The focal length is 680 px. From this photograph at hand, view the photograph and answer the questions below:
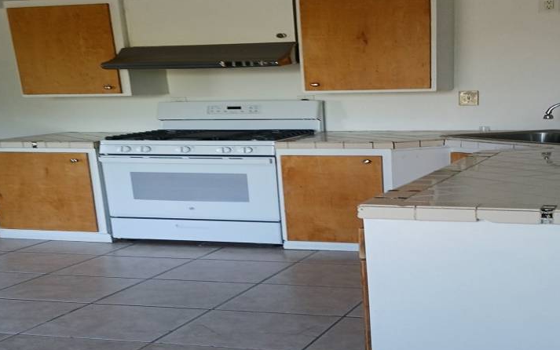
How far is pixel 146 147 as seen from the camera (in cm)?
460

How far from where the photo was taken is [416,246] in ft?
6.51

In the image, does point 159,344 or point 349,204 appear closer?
point 159,344

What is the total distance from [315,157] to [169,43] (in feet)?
4.60

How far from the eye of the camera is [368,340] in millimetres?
2162

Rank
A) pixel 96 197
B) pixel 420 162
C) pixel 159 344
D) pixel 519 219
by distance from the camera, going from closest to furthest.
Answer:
1. pixel 519 219
2. pixel 159 344
3. pixel 420 162
4. pixel 96 197

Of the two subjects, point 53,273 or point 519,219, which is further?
point 53,273

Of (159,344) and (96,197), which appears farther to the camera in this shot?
(96,197)

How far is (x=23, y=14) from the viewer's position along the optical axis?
4.95 metres

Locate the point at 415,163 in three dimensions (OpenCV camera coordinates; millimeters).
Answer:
(816, -68, 4085)

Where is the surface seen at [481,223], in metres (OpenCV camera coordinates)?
(0.56, 0.13, 1.89)

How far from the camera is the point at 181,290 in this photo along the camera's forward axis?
376 centimetres

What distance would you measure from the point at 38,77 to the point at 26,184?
0.81m

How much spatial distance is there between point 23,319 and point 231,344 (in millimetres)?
1187

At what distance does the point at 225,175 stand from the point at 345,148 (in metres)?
0.84

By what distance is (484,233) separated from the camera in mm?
1895

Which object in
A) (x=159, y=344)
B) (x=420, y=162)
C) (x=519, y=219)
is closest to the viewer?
(x=519, y=219)

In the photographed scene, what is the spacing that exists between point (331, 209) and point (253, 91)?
47.2 inches

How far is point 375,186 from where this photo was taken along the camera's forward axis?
13.6 ft

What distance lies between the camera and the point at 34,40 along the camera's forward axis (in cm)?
497

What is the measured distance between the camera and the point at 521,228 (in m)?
1.85

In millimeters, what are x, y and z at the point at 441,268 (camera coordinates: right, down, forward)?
(467, 272, 1973)

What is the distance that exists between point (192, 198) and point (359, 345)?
2033 mm
